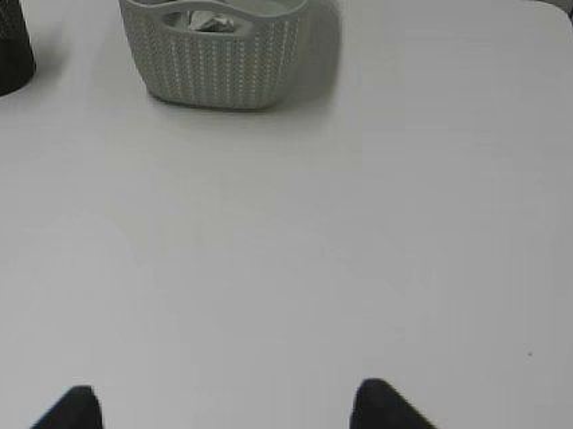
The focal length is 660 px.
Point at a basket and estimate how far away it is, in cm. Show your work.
Pixel: (240, 70)
Edges: (133, 54), (302, 54)
Size in pixels = 302 - 133 = 169 px
Actual size ≈ 13.0 cm
Depth = focal length × actual size / size in pixels = 660 × 13.0 / 169 = 50.8 cm
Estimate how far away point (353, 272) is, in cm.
42.5
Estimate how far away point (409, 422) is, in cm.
10.0
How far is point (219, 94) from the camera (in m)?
0.517
